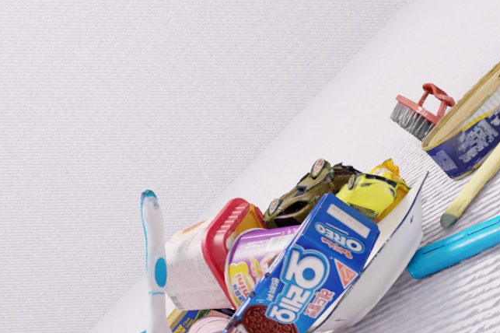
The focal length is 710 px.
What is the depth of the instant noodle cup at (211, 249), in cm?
85.1
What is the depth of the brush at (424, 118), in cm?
92.3
